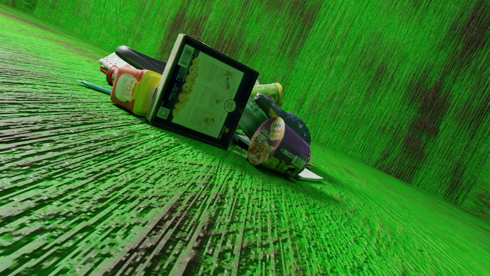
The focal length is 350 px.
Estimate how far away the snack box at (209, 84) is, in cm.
71.4
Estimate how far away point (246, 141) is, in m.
0.881
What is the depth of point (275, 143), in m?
0.692
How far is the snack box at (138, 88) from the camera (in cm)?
70.9
